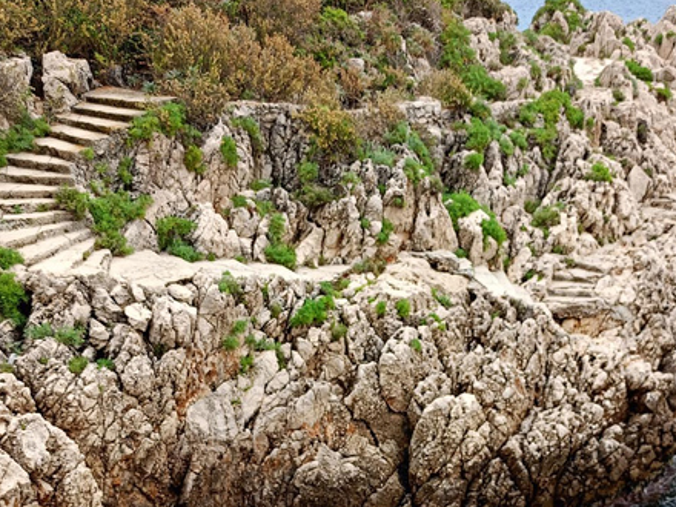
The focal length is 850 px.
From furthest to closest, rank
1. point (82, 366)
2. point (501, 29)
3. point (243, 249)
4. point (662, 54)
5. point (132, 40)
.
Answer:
point (662, 54) > point (501, 29) > point (132, 40) > point (243, 249) > point (82, 366)

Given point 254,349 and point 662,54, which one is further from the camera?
point 662,54

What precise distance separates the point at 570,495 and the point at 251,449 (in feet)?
29.3

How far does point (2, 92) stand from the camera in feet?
75.0

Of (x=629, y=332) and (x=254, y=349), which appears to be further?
(x=629, y=332)

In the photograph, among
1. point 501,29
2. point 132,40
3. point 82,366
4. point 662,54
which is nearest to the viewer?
point 82,366

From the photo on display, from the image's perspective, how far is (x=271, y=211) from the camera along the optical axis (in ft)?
78.1

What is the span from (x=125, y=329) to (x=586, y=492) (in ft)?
42.9

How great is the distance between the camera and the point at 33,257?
784 inches

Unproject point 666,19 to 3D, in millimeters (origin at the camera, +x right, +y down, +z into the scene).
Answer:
(19188, -13716, 48254)

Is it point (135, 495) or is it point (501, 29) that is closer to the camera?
point (135, 495)

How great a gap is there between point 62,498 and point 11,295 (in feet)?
14.7

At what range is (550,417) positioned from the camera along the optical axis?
73.9ft

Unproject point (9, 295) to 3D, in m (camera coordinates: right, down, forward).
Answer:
(-7.07, 0.91, 18.82)

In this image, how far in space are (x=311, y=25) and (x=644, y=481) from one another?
18.7 m

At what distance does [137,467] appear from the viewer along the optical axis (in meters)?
19.2

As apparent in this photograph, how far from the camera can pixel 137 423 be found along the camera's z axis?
19.0 m

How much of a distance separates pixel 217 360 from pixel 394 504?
18.8 ft

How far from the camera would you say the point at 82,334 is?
1880 cm

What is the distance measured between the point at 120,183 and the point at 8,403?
7.47 m

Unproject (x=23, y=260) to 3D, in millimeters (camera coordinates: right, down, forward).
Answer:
(-7105, 151, 19701)

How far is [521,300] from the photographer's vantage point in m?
23.4

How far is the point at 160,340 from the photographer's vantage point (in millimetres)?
19395
